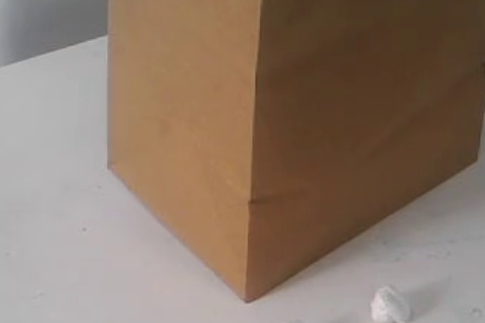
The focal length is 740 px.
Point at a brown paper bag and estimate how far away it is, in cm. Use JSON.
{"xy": [299, 50], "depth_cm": 34.2}
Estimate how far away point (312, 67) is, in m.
0.353
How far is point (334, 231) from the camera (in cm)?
43.3
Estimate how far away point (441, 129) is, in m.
0.456
